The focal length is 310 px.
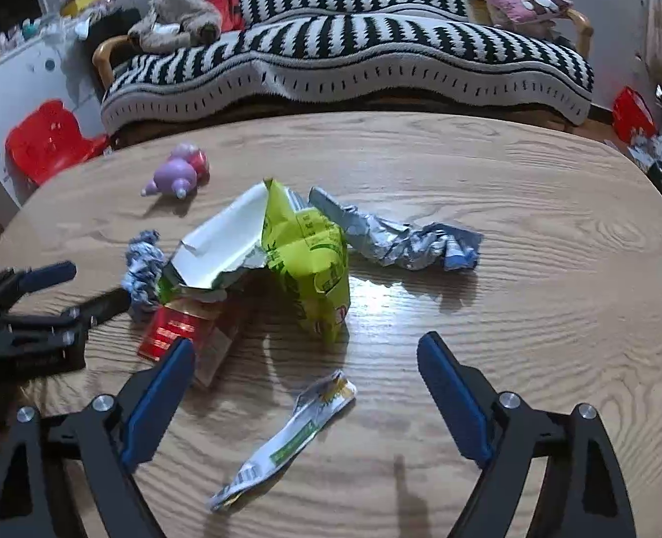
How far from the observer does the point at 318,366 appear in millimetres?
187

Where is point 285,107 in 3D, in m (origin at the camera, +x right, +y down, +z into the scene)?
(-0.122, -0.449, 0.766)

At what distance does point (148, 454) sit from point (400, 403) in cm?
14.2

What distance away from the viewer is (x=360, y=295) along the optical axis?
21.6 centimetres

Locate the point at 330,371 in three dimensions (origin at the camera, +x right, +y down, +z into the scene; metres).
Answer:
(0.000, 0.064, 0.185)

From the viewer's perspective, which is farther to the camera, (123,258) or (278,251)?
(123,258)

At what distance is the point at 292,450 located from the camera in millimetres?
149

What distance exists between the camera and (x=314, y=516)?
131 mm

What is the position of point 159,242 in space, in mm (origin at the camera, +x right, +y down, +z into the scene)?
(-168, -25, 267)

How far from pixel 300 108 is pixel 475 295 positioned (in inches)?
29.56

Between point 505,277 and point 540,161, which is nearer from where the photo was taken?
point 505,277

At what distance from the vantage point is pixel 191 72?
690 millimetres

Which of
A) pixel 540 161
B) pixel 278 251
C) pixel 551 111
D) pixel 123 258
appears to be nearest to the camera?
pixel 278 251

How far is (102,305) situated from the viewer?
15.1 cm

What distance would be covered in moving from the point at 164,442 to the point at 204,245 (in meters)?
0.134

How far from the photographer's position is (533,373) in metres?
0.165

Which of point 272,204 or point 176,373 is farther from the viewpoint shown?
point 272,204

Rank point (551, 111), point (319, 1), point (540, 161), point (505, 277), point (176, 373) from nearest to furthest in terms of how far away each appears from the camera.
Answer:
point (176, 373)
point (505, 277)
point (540, 161)
point (551, 111)
point (319, 1)

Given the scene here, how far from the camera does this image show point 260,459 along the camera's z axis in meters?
0.143

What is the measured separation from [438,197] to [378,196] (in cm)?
5.6

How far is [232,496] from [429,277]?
7.64 inches

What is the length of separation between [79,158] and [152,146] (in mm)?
860

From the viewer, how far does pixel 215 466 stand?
5.90 inches
